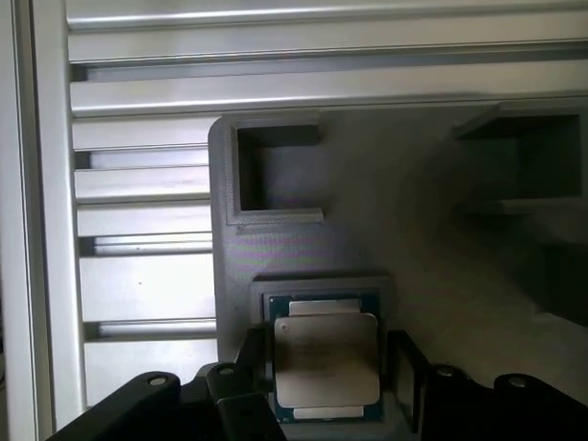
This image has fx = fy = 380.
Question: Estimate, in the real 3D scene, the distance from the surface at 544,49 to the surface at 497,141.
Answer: They're about 50 mm apart.

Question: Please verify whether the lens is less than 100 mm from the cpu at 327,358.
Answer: No

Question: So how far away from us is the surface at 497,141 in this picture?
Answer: Roughly 160 mm from the viewpoint.

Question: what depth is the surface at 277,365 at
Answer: About 149 mm.

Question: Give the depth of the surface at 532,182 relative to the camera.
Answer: It's roughly 152 mm from the lens.

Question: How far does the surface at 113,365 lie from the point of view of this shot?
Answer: It's about 174 mm away.

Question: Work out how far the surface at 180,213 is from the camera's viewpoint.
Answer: Maybe 171 mm.

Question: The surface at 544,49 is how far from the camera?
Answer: It's 167 mm away.

